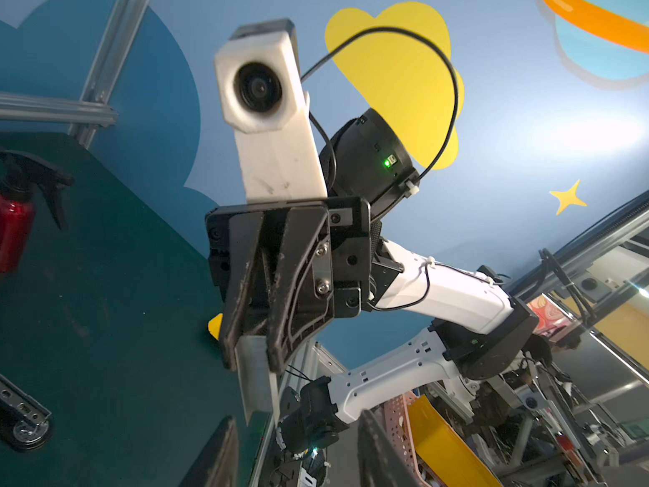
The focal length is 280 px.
Say how far the tool tip is from the red spray bottle at (x=7, y=211). (Unit: centimetres)
42.4
